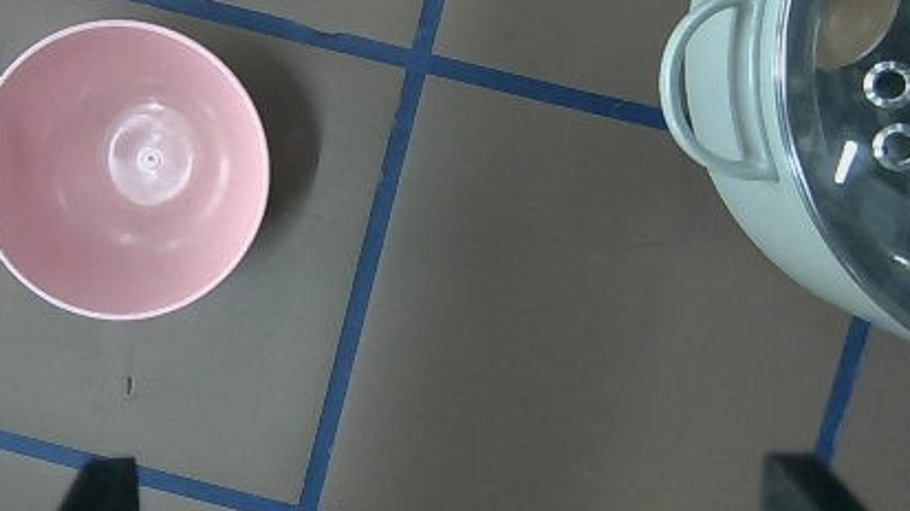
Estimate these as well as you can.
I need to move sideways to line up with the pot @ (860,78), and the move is 8 in to the right.
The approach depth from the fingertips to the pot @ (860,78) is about 11 in.
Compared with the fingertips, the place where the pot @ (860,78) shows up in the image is higher.
